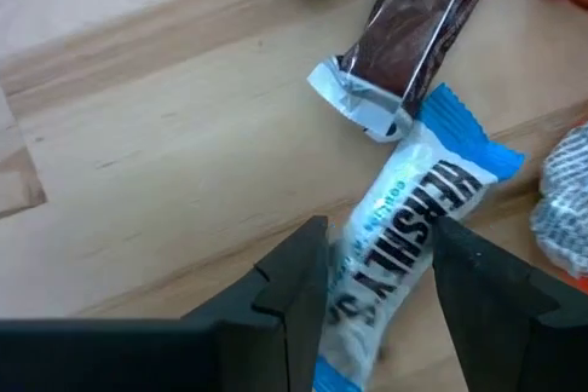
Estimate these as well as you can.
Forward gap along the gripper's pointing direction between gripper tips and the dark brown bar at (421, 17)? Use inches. 0.6 in more.
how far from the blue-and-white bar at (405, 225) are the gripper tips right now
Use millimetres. 8 mm from the fingertips.
